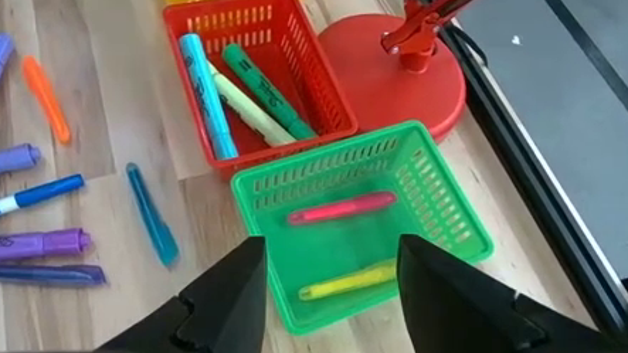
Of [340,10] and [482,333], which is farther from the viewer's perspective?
[340,10]

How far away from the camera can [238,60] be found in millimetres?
397

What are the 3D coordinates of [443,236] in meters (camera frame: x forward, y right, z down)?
(0.348, 0.097, 0.045)

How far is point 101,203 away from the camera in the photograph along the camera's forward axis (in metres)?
0.340

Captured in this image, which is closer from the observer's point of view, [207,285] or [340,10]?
[207,285]

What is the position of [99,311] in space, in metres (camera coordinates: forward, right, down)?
(0.306, -0.147, 0.092)

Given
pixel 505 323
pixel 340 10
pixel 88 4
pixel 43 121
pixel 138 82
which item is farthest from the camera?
pixel 340 10

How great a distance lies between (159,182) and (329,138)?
139 mm

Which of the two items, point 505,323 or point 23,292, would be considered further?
point 23,292

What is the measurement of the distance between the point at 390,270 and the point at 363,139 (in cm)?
9.9

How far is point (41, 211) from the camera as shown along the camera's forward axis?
329mm

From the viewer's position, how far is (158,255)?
326mm

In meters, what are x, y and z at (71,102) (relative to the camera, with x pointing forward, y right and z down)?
(0.373, -0.204, -0.062)

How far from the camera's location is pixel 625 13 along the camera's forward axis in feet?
6.362

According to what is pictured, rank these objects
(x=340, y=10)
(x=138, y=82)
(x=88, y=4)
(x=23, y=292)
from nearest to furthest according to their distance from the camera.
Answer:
(x=23, y=292) < (x=138, y=82) < (x=88, y=4) < (x=340, y=10)

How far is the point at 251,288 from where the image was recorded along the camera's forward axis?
81mm

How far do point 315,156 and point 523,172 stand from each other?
19.6 cm

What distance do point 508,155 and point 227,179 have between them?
24.6cm

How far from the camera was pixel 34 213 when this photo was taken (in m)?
0.328

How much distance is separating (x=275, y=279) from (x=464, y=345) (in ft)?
0.736

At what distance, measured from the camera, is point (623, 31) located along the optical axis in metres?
1.881

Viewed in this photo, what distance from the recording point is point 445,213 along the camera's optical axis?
34.1 cm

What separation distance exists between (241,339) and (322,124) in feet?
1.032
